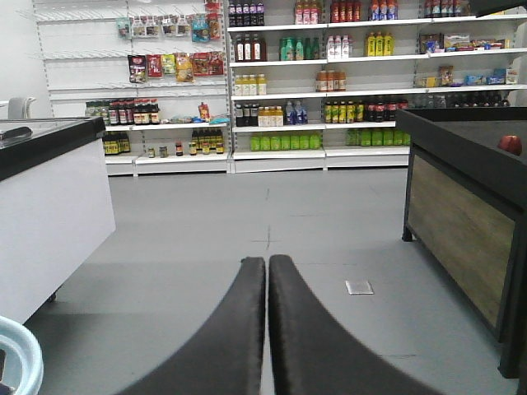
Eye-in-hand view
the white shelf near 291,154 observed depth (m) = 3.984
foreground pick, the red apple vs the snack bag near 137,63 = red apple
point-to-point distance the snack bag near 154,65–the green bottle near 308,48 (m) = 1.528
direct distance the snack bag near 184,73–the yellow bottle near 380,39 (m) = 1.895
